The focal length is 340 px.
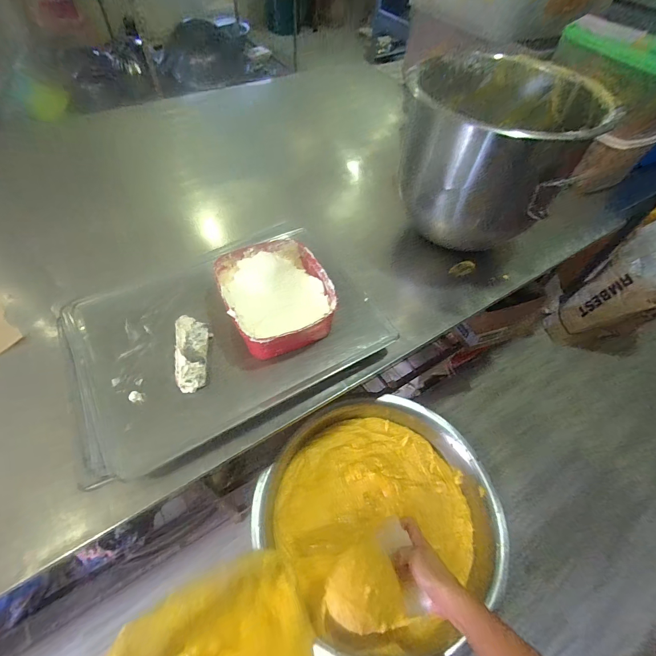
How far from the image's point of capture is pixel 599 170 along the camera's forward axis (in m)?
0.884

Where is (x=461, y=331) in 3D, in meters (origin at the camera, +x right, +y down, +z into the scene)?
(0.437, 0.012, 1.123)

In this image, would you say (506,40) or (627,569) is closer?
(506,40)

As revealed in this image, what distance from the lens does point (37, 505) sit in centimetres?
47.1

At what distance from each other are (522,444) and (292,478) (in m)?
1.317

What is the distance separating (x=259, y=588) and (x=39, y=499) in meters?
0.488

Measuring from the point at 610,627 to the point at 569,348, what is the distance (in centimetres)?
109.9

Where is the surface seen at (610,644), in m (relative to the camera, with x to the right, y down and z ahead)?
(0.954, 1.069, 1.161)

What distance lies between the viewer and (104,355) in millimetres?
530

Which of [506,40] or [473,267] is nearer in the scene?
[473,267]

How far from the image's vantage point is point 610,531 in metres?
1.334

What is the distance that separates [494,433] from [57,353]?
1.707 m

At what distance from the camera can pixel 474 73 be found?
27.65 inches

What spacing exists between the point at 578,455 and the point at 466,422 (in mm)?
468

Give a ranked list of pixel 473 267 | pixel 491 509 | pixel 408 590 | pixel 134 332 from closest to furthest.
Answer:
pixel 408 590 < pixel 134 332 < pixel 491 509 < pixel 473 267

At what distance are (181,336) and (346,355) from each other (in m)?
0.266

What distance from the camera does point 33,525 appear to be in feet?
1.492

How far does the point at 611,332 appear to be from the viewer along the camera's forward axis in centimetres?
156.3

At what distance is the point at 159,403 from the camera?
1.643 ft

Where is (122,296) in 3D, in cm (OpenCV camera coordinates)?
(-36.9, -5.6, 61.8)

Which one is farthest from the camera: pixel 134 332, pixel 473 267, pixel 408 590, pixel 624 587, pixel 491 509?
pixel 624 587

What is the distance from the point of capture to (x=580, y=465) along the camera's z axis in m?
1.477

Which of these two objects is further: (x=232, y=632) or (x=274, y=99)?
(x=274, y=99)
